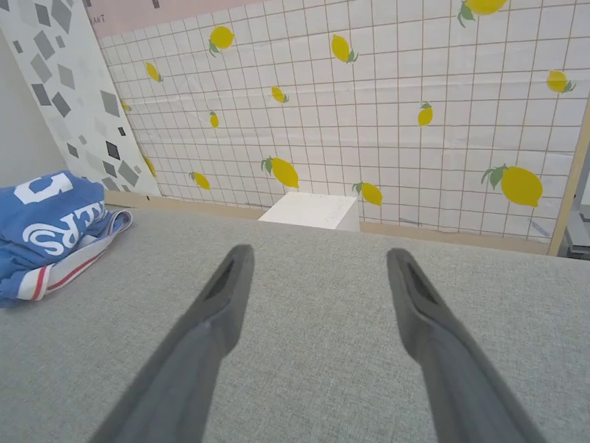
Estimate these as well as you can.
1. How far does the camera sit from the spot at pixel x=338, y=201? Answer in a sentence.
The spot at pixel x=338, y=201 sits about 88.3 cm away.
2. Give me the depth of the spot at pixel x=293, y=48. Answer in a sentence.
It's roughly 76.3 cm from the lens.
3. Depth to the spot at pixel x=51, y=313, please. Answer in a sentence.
It's roughly 32.3 cm from the lens.
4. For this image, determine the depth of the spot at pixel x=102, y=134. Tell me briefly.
125.1 cm or so.
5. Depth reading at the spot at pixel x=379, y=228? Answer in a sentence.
The spot at pixel x=379, y=228 sits about 89.2 cm away.
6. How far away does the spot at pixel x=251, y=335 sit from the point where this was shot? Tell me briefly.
Close to 25.2 cm.
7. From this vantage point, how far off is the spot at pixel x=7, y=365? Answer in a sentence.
I'd estimate 27.3 cm.
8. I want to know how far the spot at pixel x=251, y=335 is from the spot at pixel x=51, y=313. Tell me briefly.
approx 20.8 cm
